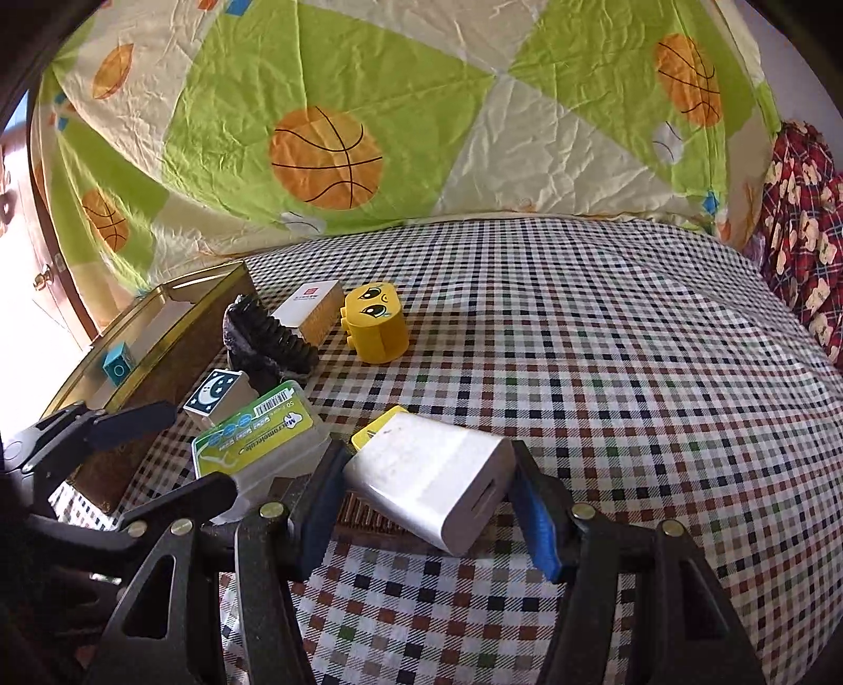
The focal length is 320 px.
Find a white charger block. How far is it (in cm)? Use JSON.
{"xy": [440, 479], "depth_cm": 8.5}
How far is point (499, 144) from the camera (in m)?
0.328
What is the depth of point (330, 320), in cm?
25.6
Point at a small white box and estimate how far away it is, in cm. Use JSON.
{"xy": [224, 393], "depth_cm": 16.4}
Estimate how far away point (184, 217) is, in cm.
40.2
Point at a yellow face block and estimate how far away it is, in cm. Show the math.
Pixel: (373, 315)
Edges: (346, 330), (403, 317)
Span in pixels = √((403 - 346)² + (330 - 317)²) = 58 px
Physical span ≈ 3.8 cm
Depth = focal length × physical span / span in pixels = 320 × 3.8 / 58 = 21.0 cm
